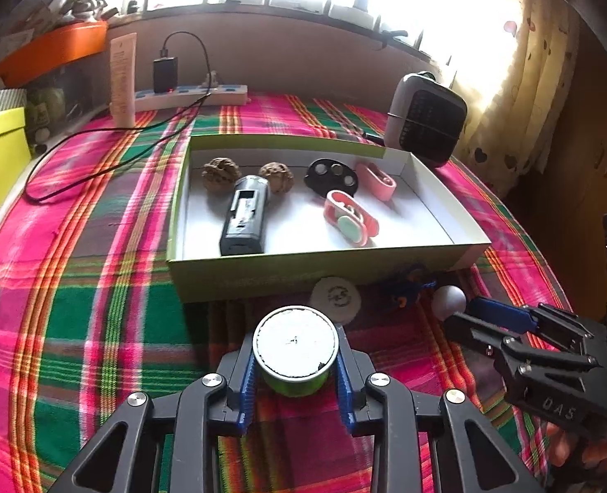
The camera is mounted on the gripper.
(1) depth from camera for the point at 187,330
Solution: 0.118 m.
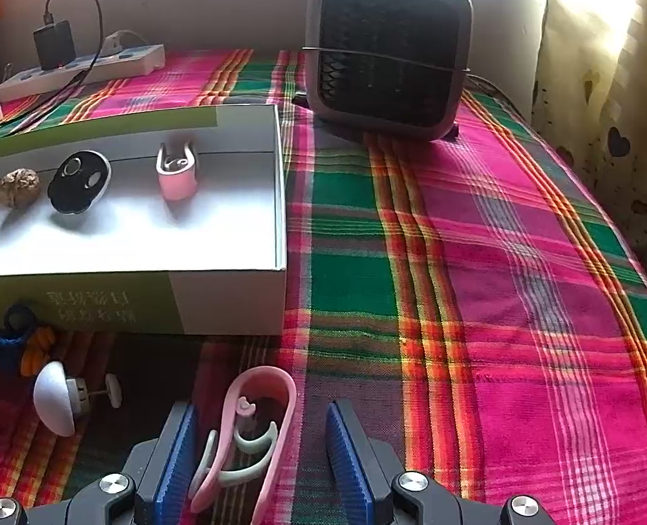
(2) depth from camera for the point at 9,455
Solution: 0.091 m.
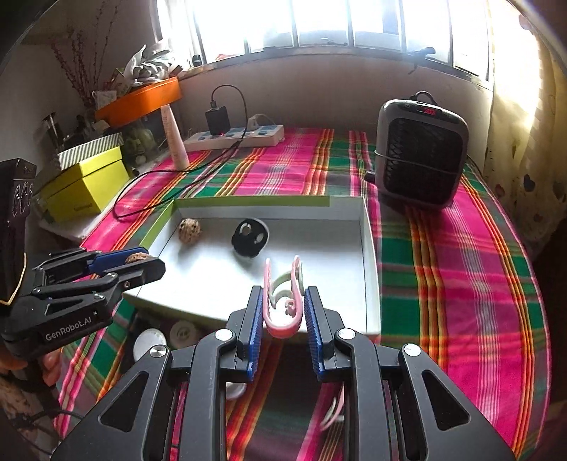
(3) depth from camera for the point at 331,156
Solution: 0.374 m.
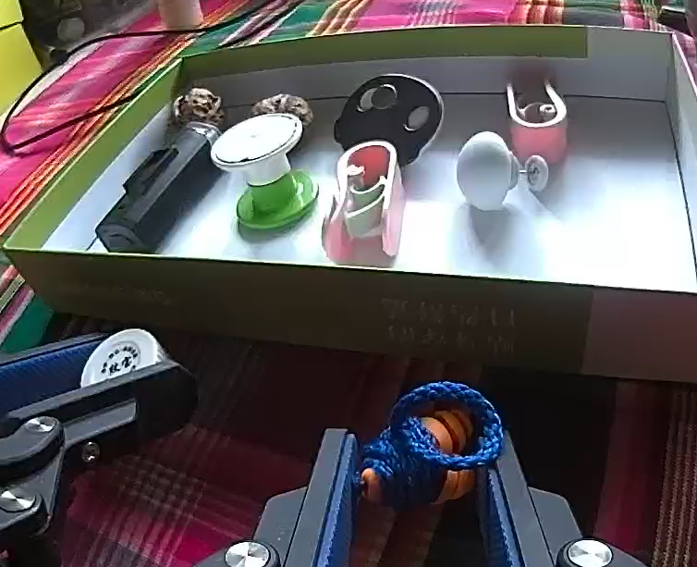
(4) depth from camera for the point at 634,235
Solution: 0.166 m.
